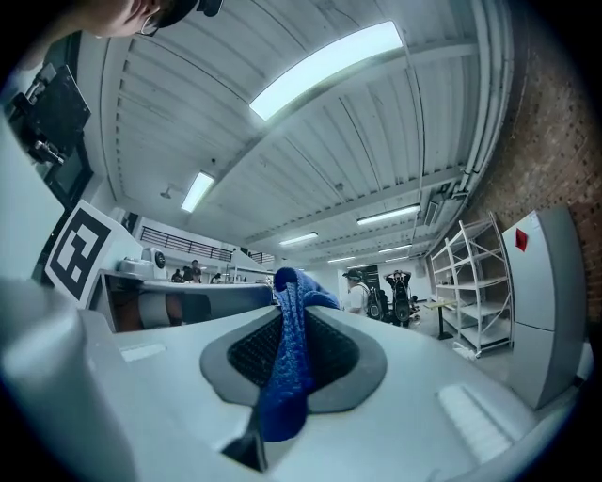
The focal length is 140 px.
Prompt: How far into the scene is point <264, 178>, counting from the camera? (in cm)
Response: 203.7 cm

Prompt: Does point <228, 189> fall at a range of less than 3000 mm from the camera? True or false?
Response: True

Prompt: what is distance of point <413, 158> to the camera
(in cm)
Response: 154.8 cm

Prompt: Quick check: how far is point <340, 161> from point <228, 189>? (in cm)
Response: 185.1 cm

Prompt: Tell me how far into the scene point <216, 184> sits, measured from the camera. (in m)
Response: 1.821 m

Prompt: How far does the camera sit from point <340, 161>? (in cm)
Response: 175.2 cm

